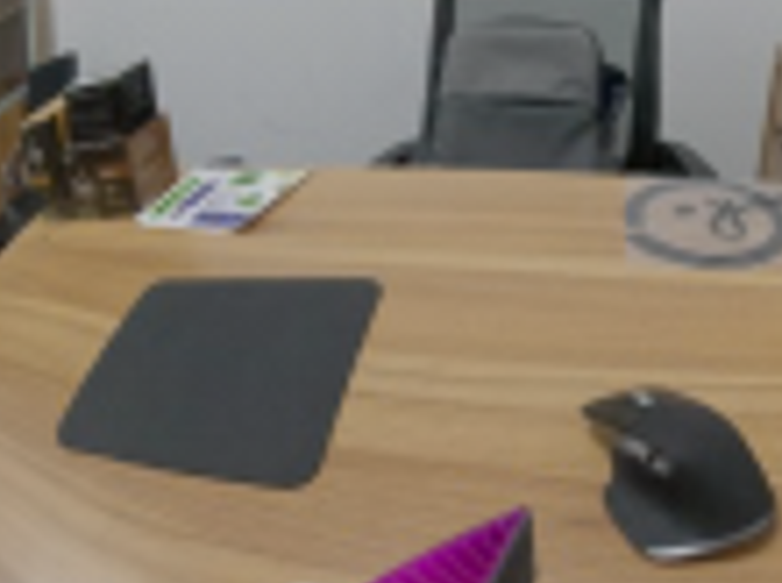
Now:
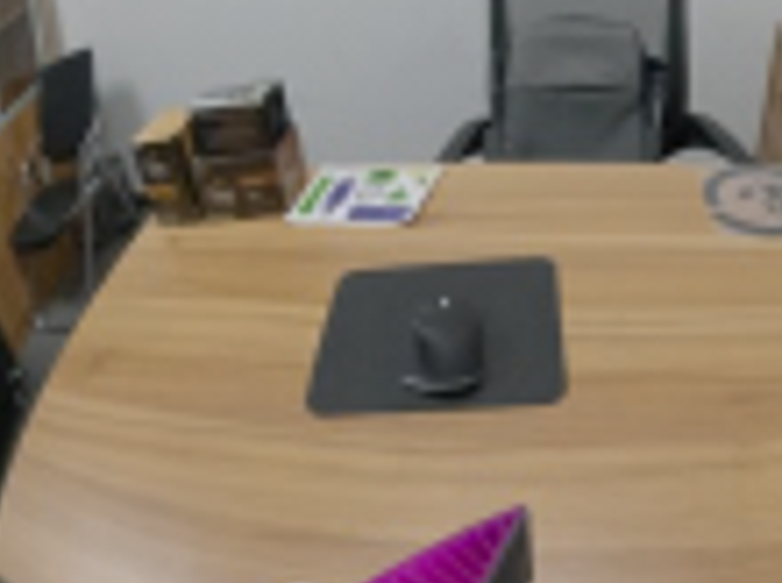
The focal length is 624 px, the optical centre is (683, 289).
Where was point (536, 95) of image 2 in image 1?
[471, 107]
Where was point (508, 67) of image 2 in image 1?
[443, 74]
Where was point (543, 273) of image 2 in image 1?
[365, 298]
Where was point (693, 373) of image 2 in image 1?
[520, 469]
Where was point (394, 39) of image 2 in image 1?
[367, 63]
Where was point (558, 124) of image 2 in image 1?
[494, 142]
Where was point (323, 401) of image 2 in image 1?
[72, 426]
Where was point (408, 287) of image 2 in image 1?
[203, 305]
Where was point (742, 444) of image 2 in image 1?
out of view
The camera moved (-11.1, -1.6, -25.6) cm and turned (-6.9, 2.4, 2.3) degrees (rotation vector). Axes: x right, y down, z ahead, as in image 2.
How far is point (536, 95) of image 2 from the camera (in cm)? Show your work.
In image 1: (471, 107)
Lens distortion: too large to triangulate
Estimated depth ≈ 113.1 cm
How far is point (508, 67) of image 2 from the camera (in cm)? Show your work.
In image 1: (443, 74)
Lens distortion: too large to triangulate
Estimated depth ≈ 115.5 cm
